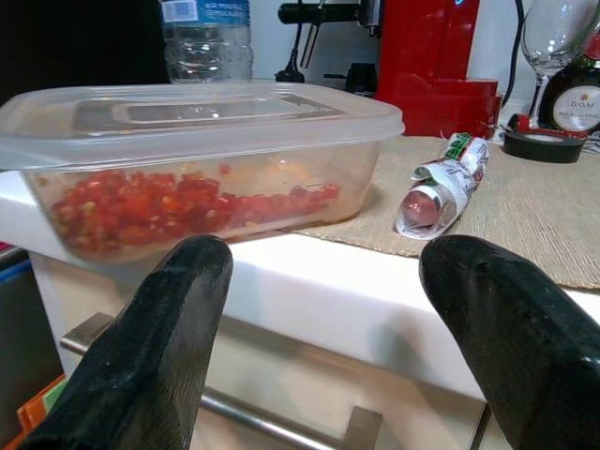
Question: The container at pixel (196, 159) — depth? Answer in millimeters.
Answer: About 144 mm

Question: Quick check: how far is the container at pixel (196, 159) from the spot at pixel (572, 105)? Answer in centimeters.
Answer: About 51.2 cm

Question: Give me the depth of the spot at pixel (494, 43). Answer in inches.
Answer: About 20.9 in

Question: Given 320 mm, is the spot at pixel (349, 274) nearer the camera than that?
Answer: Yes

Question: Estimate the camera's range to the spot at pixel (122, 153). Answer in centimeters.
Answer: About 13.1 cm

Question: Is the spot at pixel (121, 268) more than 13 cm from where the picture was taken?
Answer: Yes

